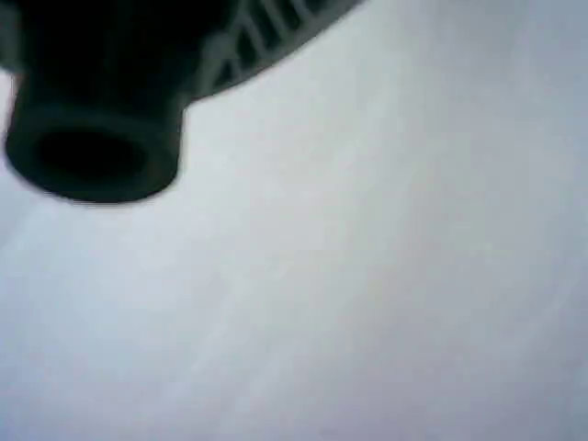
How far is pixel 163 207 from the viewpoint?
0.805 feet

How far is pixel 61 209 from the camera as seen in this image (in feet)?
0.801

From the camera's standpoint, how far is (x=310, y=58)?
0.234 meters

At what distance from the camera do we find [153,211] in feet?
0.806

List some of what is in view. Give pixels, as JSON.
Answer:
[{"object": "black sleeve", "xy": [93, 152]}]
